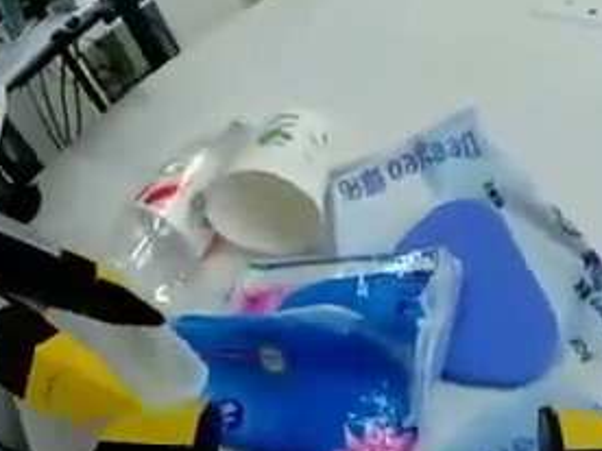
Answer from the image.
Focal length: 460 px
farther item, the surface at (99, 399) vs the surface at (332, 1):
the surface at (332, 1)
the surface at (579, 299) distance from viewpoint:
7.4 inches
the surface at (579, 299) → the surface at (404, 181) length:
5.0 inches
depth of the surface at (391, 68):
15.4 inches
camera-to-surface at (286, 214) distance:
10.5 inches
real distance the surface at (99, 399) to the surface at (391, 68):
13.9 inches
